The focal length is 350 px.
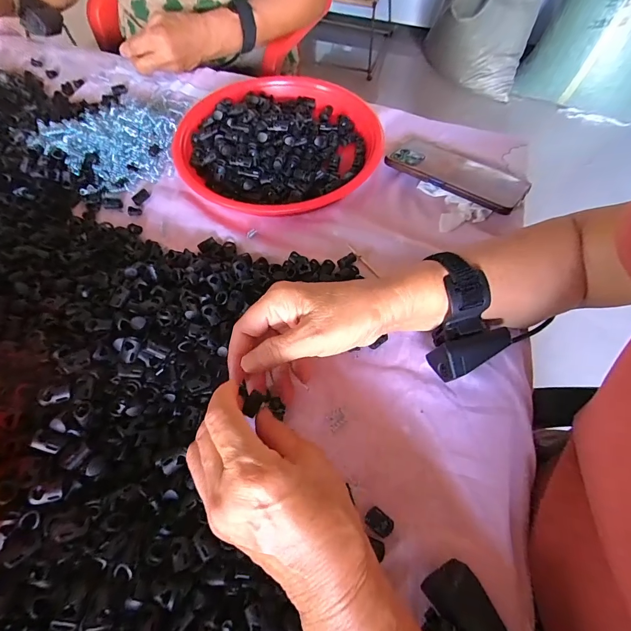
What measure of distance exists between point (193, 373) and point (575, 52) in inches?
63.69

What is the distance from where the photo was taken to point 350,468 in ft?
0.932

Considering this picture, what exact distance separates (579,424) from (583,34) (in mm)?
1485

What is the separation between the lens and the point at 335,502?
0.669 feet

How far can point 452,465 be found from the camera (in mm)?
284

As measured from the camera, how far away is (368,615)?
0.591 feet

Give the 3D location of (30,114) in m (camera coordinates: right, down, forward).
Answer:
(-0.369, -0.260, 0.453)

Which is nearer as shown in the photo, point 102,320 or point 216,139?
point 102,320

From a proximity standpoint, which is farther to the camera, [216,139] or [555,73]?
[555,73]

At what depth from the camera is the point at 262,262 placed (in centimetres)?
36.9

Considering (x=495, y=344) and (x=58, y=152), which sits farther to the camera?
(x=58, y=152)

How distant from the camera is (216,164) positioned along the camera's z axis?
421 millimetres

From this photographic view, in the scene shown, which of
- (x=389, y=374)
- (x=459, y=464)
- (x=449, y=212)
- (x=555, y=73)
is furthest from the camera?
(x=555, y=73)

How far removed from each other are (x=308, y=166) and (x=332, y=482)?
35.6 cm

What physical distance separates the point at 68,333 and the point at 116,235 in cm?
14.1

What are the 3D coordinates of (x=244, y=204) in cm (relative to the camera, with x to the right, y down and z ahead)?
(-7.8, -12.1, 38.1)

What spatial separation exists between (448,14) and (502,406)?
146.0cm

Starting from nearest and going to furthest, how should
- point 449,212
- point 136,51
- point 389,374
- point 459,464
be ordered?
point 459,464 < point 389,374 < point 449,212 < point 136,51

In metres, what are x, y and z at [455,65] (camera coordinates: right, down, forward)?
(0.512, -0.914, 1.279)

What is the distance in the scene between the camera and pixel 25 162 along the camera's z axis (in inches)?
15.42

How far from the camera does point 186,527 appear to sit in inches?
9.65

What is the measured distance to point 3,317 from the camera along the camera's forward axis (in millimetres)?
293

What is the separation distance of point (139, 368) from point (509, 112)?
1.658 m
